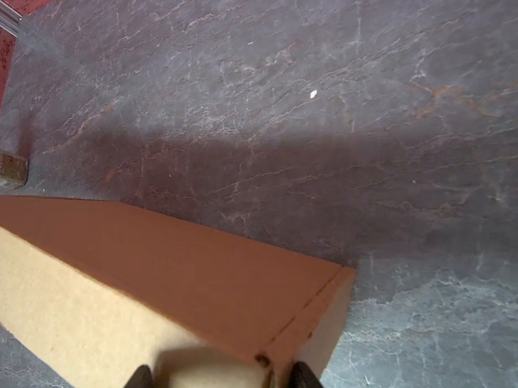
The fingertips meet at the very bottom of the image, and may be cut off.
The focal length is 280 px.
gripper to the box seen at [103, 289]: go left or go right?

left

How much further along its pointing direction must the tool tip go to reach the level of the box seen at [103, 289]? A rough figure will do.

1 inch

